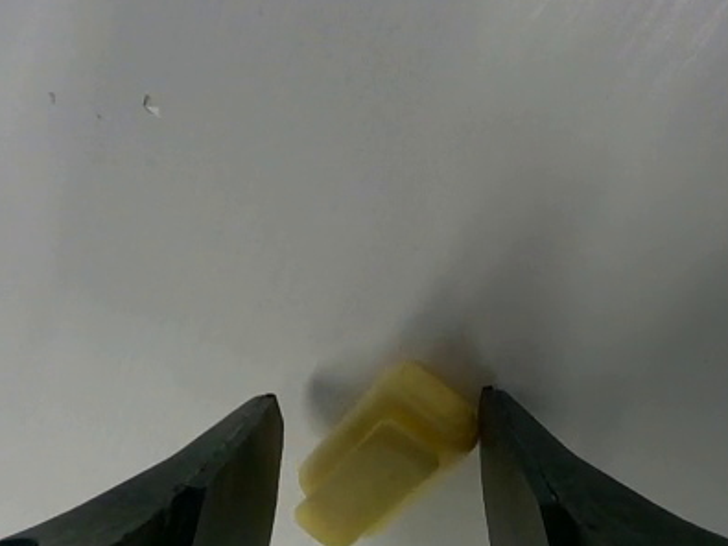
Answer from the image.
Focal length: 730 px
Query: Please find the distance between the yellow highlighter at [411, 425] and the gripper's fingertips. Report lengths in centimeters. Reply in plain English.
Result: Straight-line range from the fingertips to the yellow highlighter at [411, 425]: 1 centimeter.
